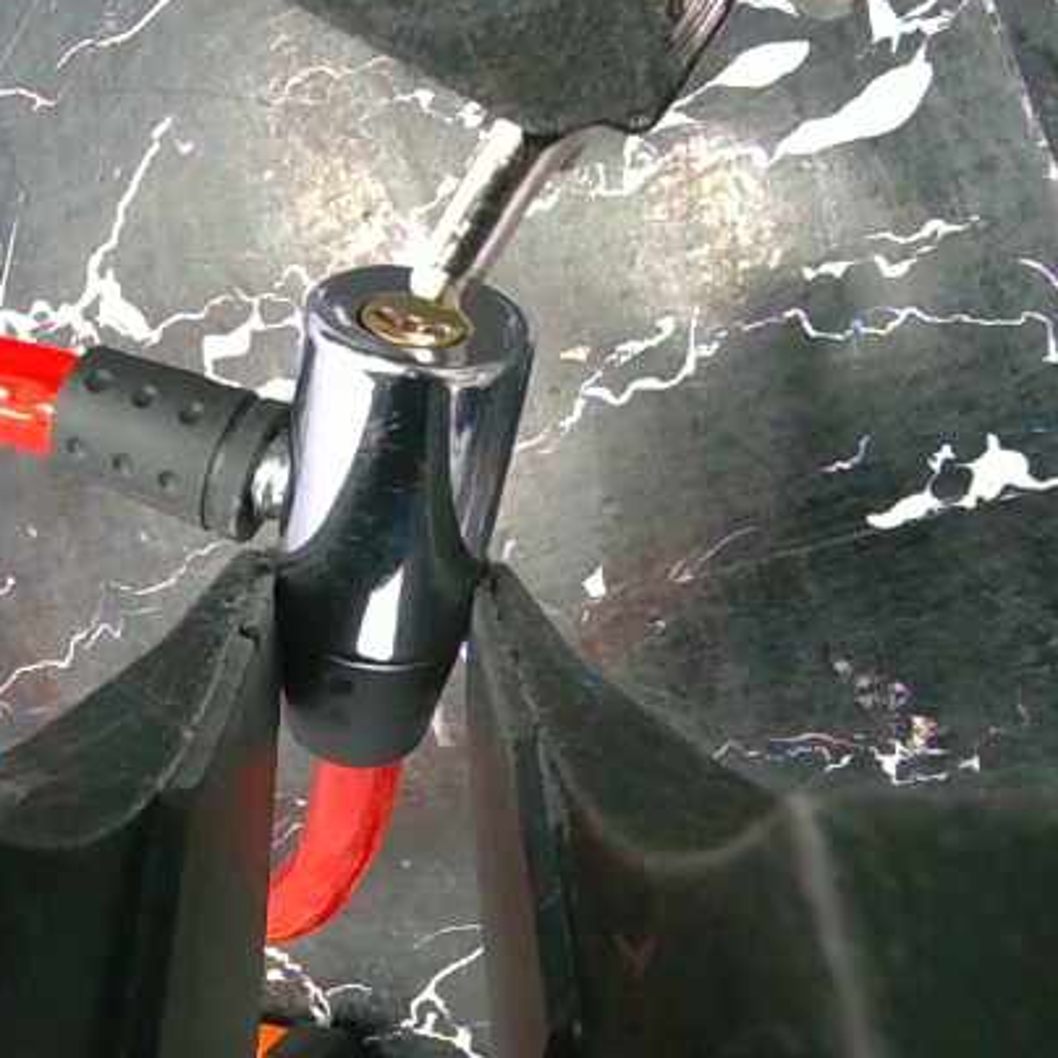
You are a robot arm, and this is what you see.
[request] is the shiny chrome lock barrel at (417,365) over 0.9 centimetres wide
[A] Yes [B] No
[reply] A
